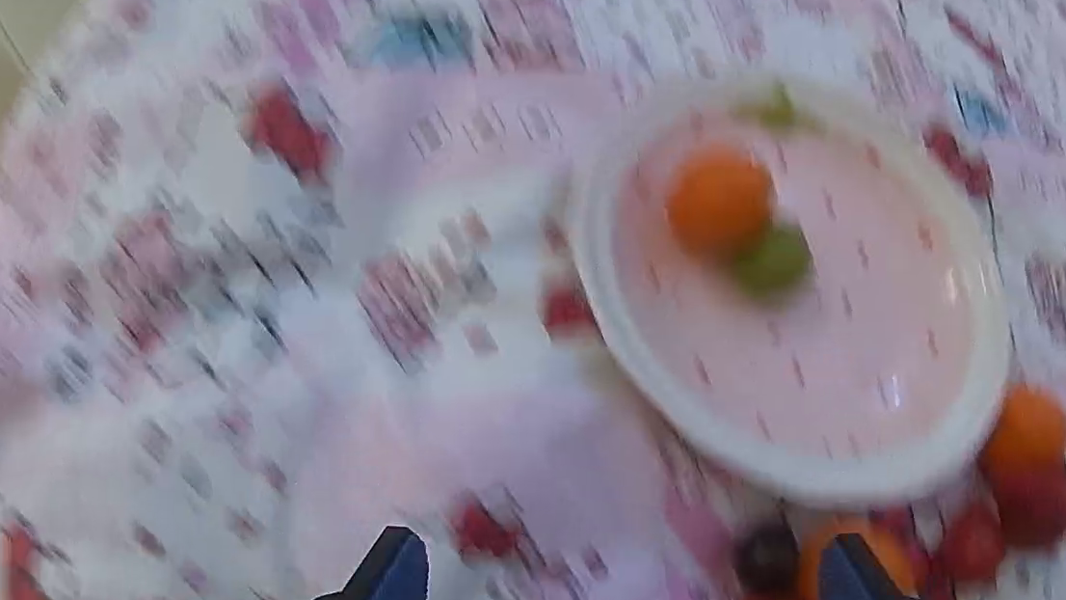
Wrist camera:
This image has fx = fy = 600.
**Question:** If a lidar swept both from the same distance, which of the plate at (855,391) or the fruit at (721,195) would it hit with fewer beams?
**Answer:** The fruit

**Question:** If told to leave out the wider object, which of the plate at (855,391) or the fruit at (721,195) would you keep?
**Answer:** The fruit

